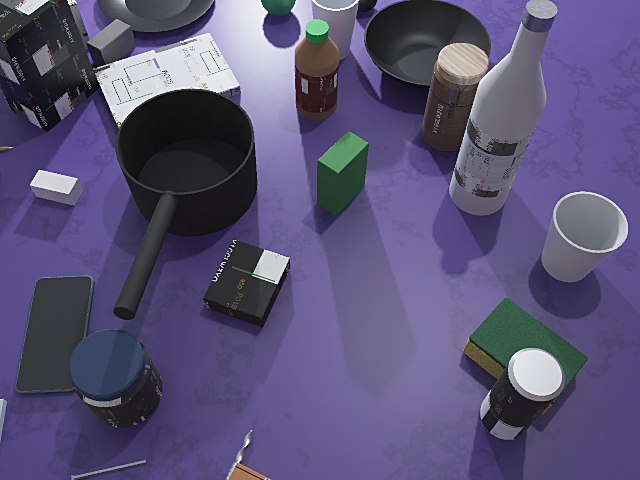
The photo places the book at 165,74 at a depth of 100.3 cm.
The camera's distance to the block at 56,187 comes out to 87.7 cm.
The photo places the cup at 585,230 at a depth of 83.9 cm.
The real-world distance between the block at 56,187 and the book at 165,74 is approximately 24.5 cm.
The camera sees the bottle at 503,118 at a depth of 73.8 cm.
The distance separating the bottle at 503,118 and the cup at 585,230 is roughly 20.3 cm.
